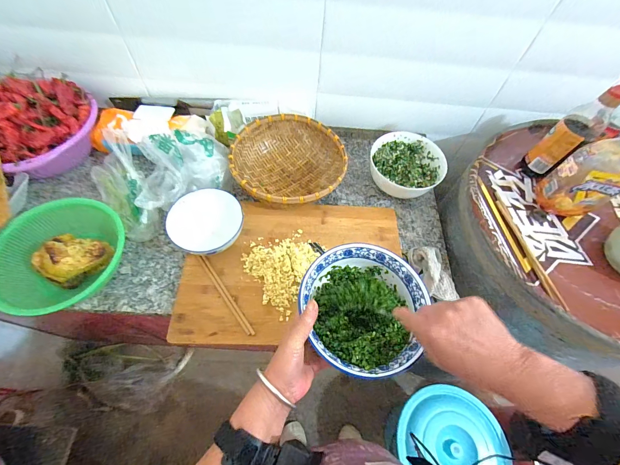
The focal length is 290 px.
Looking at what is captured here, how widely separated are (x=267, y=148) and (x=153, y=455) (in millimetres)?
1079

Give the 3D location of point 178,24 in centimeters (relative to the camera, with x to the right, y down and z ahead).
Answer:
(-29.8, -47.0, 65.2)

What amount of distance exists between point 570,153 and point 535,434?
20.82 inches

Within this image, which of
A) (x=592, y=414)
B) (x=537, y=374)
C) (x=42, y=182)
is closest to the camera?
(x=592, y=414)

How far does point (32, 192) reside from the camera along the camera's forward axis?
656 millimetres

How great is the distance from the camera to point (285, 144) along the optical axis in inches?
30.62

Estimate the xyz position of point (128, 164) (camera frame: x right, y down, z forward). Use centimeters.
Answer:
(-41.3, -15.6, 65.8)

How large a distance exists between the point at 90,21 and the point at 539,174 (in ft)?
3.378

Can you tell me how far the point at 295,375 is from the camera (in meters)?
0.350

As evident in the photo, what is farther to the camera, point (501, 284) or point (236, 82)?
point (236, 82)

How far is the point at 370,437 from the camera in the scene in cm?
107.4

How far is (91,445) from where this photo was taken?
0.920 m

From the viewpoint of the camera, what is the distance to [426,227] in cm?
69.8

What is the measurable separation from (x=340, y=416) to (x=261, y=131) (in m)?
1.070

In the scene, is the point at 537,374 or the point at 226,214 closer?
the point at 537,374

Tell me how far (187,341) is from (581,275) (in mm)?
740

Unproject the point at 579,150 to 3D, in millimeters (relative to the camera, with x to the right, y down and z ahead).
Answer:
(496, -151, 532)

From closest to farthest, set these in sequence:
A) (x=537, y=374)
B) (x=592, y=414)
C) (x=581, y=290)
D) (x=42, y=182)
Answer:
(x=592, y=414) → (x=537, y=374) → (x=581, y=290) → (x=42, y=182)

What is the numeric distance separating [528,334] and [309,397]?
0.848 meters

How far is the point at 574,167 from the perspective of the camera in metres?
0.525

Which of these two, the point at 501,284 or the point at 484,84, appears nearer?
the point at 501,284

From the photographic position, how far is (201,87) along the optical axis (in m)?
0.741

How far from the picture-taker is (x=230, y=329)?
54.5 cm
